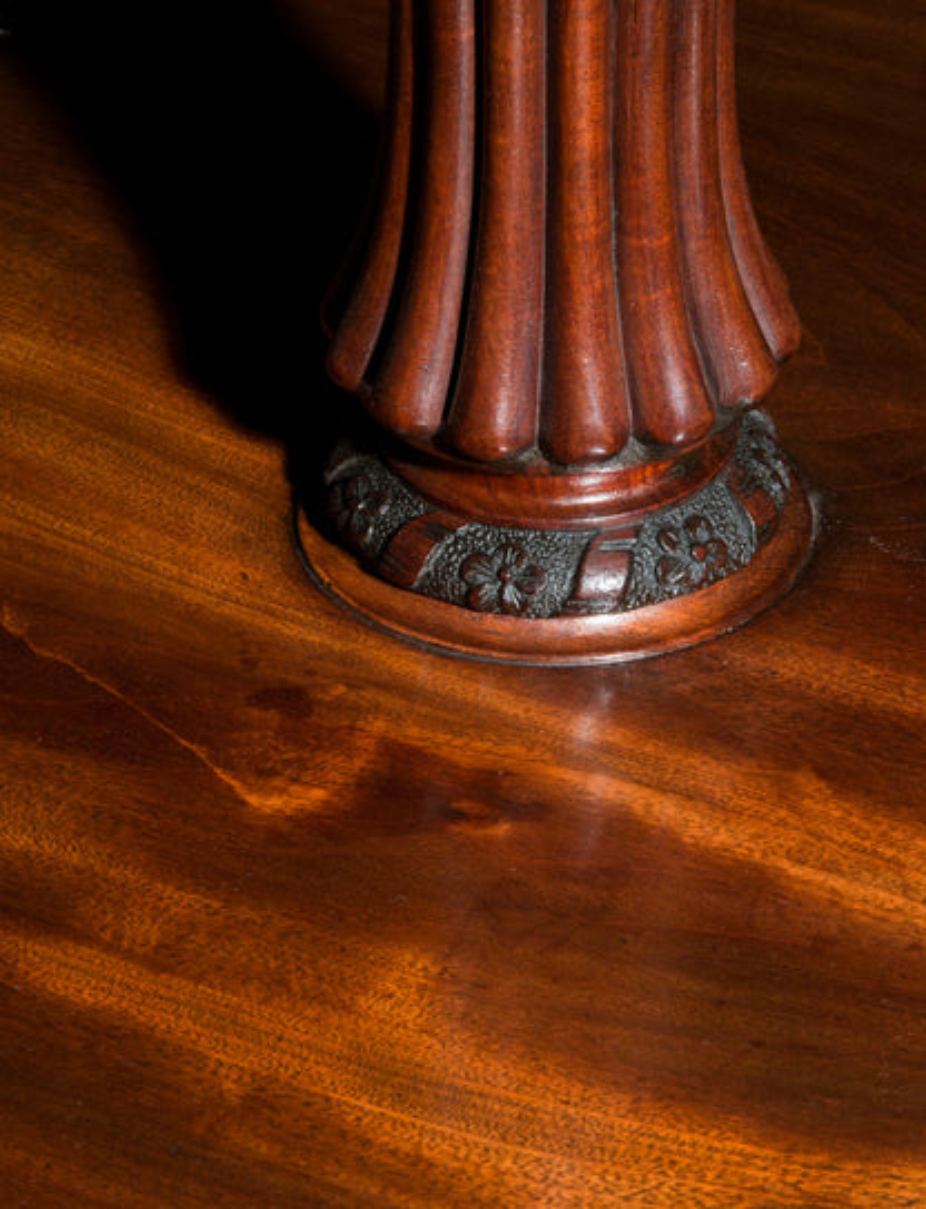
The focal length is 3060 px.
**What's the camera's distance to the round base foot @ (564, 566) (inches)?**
Around 39.5 inches.

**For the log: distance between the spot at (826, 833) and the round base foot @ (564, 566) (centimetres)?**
They're about 13.9 centimetres apart.

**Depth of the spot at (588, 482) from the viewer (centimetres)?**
100.5 centimetres from the camera.

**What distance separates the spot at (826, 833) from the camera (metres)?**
The camera is 0.919 metres from the spot at (826, 833).

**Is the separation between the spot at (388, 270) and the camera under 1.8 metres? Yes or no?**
yes

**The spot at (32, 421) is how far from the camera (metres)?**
1.106 metres or so.

